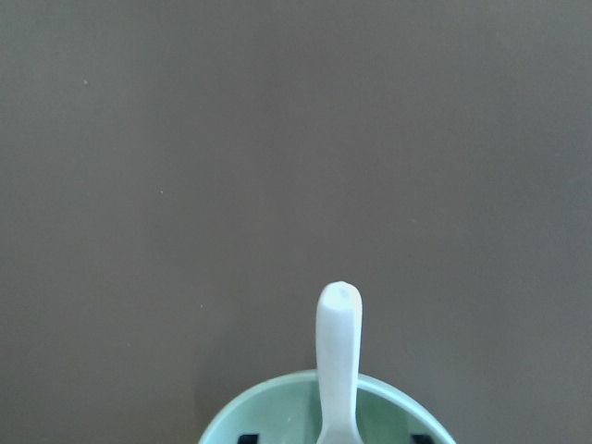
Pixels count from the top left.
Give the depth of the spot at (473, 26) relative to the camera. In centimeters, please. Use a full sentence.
In this image, the depth of the spot at (473, 26) is roughly 22.2 centimeters.

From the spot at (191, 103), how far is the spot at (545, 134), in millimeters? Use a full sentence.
A string stretched from the spot at (191, 103) to the spot at (545, 134) would measure 198 millimeters.

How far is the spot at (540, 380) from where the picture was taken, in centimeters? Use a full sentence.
In this image, the depth of the spot at (540, 380) is roughly 21.0 centimeters.

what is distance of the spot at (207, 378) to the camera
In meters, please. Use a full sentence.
The range from the camera to the spot at (207, 378) is 0.259 meters.

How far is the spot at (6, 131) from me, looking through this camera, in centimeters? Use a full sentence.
The distance from the camera to the spot at (6, 131) is 30.8 centimeters.

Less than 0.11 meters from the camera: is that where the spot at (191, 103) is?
no

